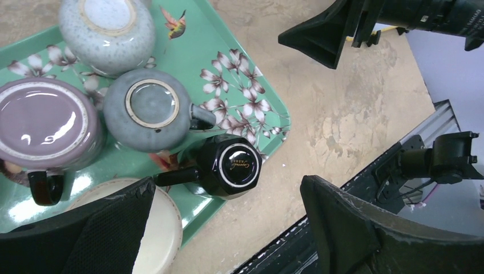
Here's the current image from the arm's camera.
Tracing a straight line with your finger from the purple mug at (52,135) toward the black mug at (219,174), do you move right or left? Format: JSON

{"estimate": "right"}

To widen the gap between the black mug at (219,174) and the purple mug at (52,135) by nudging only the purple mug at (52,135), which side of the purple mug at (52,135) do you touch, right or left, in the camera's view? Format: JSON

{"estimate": "right"}

